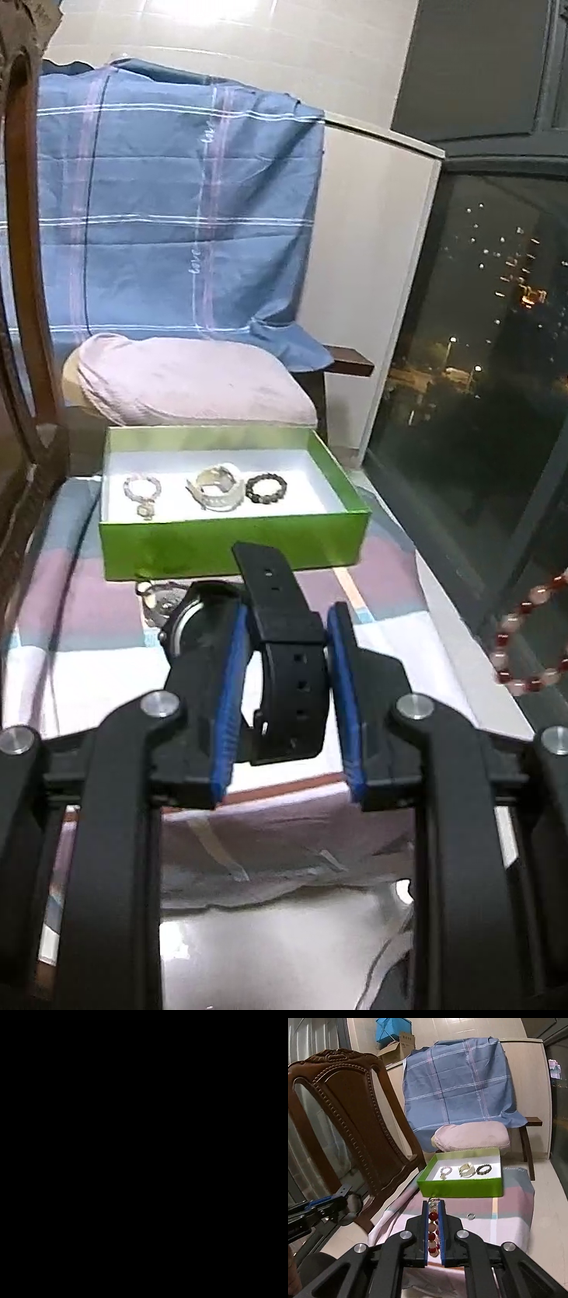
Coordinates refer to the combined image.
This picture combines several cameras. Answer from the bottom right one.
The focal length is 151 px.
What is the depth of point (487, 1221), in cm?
36.4
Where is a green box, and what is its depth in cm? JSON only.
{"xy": [461, 1190], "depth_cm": 45.7}
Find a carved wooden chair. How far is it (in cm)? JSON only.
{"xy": [344, 1119], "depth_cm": 35.9}
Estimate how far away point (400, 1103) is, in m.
1.39
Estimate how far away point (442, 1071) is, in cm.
106.5
